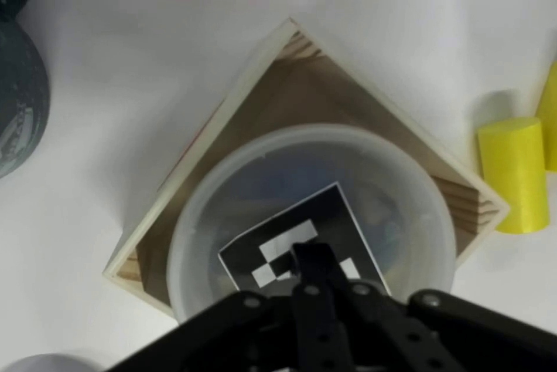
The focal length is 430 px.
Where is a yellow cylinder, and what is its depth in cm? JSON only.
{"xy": [513, 175], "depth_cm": 23.7}
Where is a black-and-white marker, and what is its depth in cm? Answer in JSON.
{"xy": [287, 240], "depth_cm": 17.0}
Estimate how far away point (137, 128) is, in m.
0.232
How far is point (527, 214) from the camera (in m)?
0.241
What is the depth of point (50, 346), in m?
0.264
